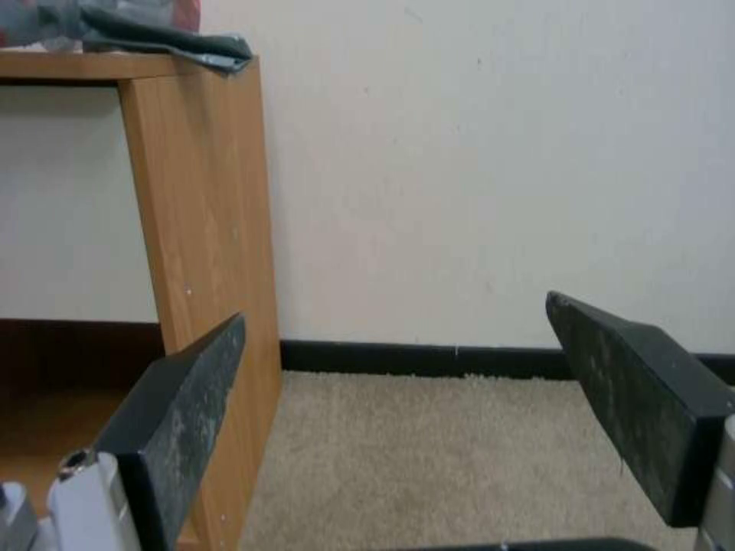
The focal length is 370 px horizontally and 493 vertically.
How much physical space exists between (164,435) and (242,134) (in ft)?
1.520

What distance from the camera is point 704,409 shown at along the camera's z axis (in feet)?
0.238

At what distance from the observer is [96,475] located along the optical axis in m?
0.066

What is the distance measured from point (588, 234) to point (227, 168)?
629 mm

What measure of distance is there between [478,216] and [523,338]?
22.8 centimetres

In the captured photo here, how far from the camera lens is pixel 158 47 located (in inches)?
12.53

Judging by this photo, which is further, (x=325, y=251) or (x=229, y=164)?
(x=325, y=251)

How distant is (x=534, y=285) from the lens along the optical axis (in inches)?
28.55

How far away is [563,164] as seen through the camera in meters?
0.652

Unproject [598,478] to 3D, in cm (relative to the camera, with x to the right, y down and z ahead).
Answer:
(37.7, 24.6, 60.4)

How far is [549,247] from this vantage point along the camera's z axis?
27.55 inches

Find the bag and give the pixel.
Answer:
(164, 41)

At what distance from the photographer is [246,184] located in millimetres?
515

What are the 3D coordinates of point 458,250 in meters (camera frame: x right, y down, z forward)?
(0.172, -0.038, 0.703)

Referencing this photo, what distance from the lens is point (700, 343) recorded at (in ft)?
2.492

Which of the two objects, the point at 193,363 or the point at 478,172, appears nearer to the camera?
the point at 193,363

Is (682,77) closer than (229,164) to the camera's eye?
No

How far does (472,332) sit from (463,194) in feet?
0.716
